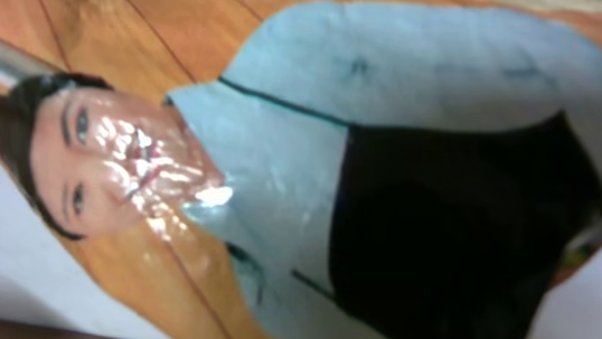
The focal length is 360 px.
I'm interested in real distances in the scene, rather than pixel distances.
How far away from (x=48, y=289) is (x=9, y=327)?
0.149 meters

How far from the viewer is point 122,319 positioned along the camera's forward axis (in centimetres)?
39.6

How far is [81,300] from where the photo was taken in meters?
0.397

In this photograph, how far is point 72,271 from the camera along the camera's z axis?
0.370 meters

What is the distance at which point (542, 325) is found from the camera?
0.261m

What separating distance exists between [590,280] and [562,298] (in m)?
0.021

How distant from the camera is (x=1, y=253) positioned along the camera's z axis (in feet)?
1.271

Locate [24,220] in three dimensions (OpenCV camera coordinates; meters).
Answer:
(-0.278, 0.052, 0.344)

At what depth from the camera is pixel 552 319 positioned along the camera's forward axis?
256mm

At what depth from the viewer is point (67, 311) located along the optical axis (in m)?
0.420

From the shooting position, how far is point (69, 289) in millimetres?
391

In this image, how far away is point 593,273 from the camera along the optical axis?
0.756 feet

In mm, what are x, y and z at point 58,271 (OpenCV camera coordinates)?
(-263, 111, 377)

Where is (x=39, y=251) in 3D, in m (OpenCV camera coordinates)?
(-0.276, 0.087, 0.365)
